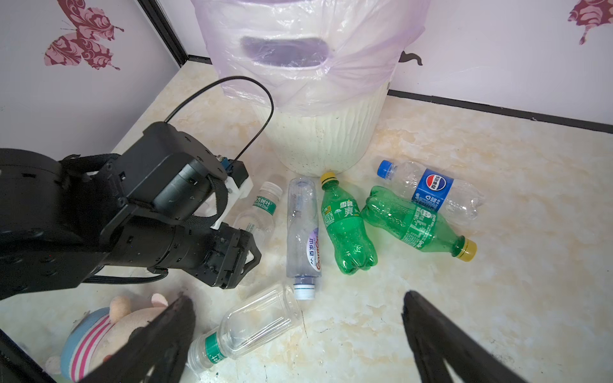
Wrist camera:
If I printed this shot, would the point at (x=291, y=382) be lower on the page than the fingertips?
yes
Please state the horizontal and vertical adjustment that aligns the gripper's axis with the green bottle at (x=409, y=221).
right 16.9 centimetres / down 10.4 centimetres
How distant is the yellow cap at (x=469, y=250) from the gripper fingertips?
32.4 centimetres
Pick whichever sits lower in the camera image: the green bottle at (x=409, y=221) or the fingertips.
the fingertips
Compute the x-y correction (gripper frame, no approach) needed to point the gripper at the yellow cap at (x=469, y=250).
right 24.6 centimetres / down 13.0 centimetres
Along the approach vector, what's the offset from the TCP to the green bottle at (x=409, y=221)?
19.6 centimetres
